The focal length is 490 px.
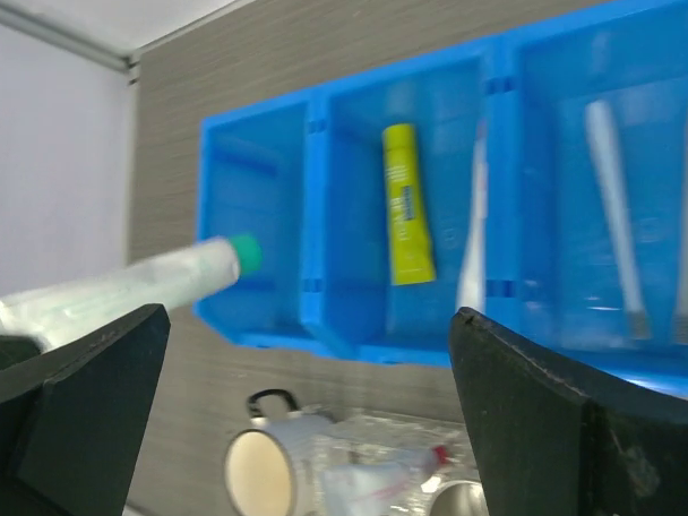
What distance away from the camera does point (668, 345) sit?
357mm

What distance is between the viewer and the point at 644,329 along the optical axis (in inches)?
14.36

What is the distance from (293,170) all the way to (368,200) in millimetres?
148

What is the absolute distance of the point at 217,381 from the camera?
2.035 feet

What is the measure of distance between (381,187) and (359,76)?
0.119 metres

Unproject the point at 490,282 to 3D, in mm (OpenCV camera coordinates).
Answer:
(94, 16, 322)

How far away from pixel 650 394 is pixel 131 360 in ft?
0.365

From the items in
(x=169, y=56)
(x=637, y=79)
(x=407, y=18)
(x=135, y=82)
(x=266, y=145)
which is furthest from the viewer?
(x=135, y=82)

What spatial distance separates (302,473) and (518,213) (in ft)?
0.921

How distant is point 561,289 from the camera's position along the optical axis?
399 millimetres

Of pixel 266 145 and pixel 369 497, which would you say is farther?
pixel 266 145

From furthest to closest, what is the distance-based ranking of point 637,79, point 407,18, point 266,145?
point 266,145
point 407,18
point 637,79

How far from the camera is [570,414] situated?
0.270 ft

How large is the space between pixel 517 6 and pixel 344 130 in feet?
0.621

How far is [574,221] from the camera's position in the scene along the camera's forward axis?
15.67 inches

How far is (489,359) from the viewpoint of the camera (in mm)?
119

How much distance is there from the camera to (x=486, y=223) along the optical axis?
327 mm

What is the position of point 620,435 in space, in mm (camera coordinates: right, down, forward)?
(38, 25, 70)

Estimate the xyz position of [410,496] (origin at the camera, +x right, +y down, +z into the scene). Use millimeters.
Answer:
(49, 180, 371)

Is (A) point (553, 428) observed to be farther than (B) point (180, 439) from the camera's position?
No

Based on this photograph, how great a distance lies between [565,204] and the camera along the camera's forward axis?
40.3cm

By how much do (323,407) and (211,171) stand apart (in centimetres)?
27.7

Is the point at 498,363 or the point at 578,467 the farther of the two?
the point at 498,363
